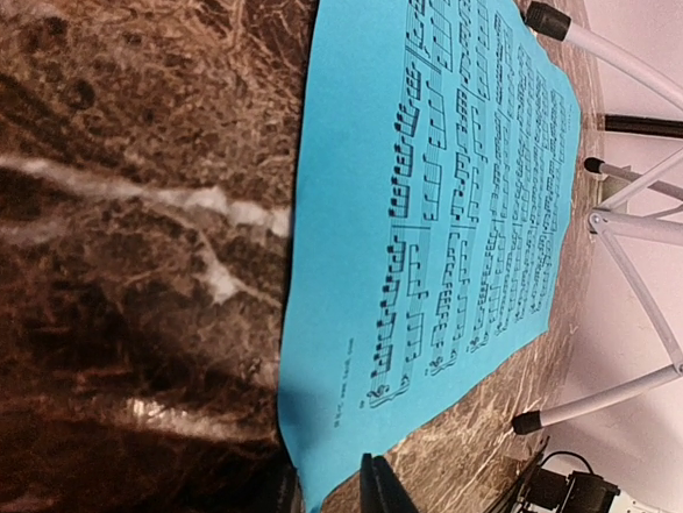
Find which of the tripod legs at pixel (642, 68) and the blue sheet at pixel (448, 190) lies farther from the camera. The farther one is the tripod legs.
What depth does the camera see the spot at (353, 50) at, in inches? Looks like 3.5 in.
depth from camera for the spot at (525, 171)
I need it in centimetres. Depth: 21.1 cm.
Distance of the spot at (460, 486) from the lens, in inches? Its depth is about 9.0 in.
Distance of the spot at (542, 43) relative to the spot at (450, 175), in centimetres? Around 19.0 cm.
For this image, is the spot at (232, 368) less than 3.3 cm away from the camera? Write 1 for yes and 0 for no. 0
